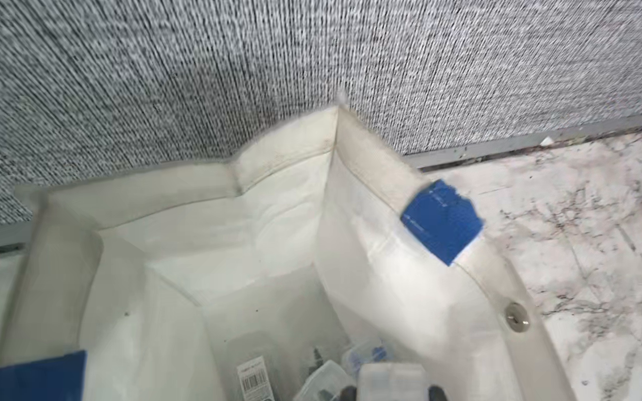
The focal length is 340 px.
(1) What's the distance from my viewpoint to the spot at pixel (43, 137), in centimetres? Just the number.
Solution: 33.3
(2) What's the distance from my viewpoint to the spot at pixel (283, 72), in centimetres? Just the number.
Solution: 32.0
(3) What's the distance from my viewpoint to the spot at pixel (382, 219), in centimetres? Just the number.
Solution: 20.3
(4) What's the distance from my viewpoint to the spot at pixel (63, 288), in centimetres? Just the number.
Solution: 15.4
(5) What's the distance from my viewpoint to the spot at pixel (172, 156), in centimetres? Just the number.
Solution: 38.0
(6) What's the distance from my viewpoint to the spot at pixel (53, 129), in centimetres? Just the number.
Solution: 32.8
